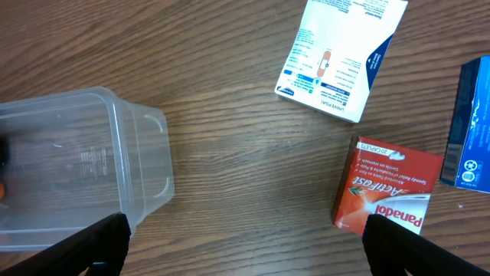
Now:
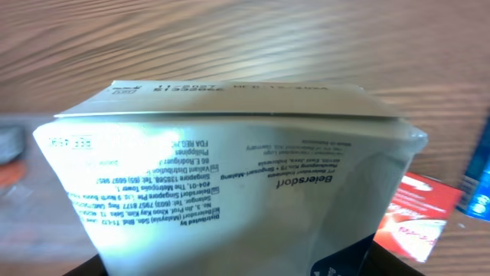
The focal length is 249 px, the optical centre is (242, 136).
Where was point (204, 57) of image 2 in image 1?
[163, 52]
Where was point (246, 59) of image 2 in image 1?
[201, 49]
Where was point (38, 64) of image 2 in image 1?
[21, 78]
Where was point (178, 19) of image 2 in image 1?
[139, 21]
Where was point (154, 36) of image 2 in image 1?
[118, 39]
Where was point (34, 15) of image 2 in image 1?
[19, 36]
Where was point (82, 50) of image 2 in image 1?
[57, 60]
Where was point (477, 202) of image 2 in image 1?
[464, 169]
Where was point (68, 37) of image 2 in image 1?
[46, 51]
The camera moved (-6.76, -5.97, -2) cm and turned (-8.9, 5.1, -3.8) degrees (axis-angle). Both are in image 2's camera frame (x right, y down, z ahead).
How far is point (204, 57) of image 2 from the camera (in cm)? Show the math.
In image 1: (163, 52)
Lens distortion: small
Corrected for the turn = (163, 52) rotated by (8.9, -5.1, 3.8) degrees = (139, -4)
Shift in x = 139 - 204 = -65 px
Pixels from centre = 139 - 242 = -103 px
Depth = (focal length * move right - pixels from centre * move ahead) / shift = (249 * (-6.76) - (-103) * (-2)) / (-65) = (-1683.24 - 206) / (-65) = -1889.24 / (-65) = 29.1 cm
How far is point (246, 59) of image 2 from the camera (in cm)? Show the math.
In image 1: (201, 49)
Lens distortion: small
Corrected for the turn = (201, 49) rotated by (8.9, -5.1, 3.8) degrees = (182, -3)
Shift in x = 182 - 246 = -64 px
Pixels from centre = 182 - 242 = -60 px
Depth = (focal length * move right - pixels from centre * move ahead) / shift = (249 * (-6.76) - (-60) * (-2)) / (-64) = (-1683.24 - 120) / (-64) = -1803.24 / (-64) = 28.2 cm
